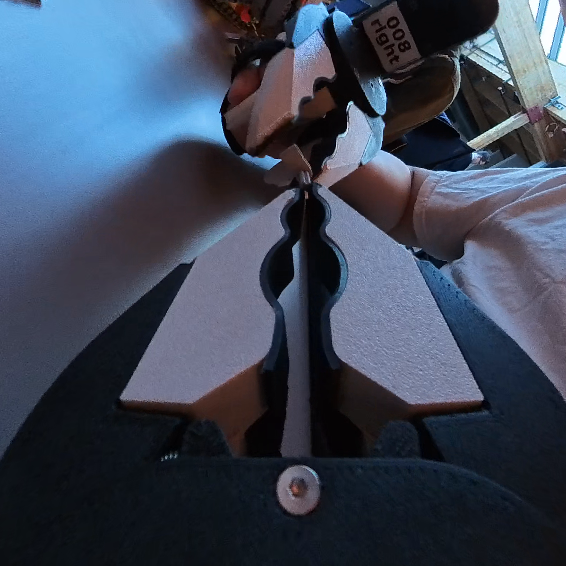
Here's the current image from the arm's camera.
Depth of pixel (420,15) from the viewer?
approx. 8.1 inches
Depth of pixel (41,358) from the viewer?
approx. 4.9 inches
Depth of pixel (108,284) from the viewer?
approx. 6.1 inches
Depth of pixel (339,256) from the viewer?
approx. 3.8 inches
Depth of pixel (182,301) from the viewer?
approx. 3.5 inches
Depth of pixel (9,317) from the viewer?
approx. 4.8 inches
